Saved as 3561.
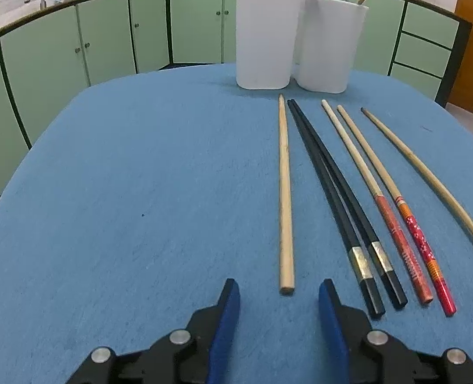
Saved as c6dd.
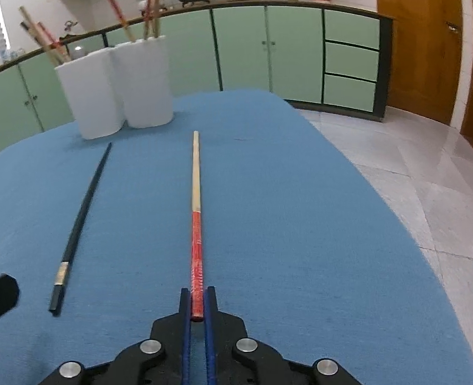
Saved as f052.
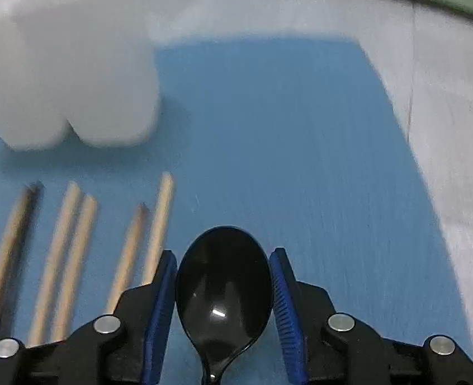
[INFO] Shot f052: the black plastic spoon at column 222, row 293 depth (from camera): 4 in.
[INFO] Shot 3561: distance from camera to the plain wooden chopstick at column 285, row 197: 7 in.
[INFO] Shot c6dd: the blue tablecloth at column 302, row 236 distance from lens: 7 in.
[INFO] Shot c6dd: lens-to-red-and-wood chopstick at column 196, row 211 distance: 7 in.
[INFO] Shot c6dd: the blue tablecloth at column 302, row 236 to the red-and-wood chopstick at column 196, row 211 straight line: 3 in.
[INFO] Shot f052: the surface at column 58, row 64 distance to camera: 7 in.
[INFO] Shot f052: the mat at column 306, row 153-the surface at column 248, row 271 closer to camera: The surface at column 248, row 271.
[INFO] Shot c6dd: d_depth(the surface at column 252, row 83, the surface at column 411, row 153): 17 in.
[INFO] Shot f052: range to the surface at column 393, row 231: 7 in.
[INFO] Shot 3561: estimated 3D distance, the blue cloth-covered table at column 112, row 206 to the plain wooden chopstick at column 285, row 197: 5 in.
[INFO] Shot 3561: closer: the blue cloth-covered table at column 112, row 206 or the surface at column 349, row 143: The blue cloth-covered table at column 112, row 206.
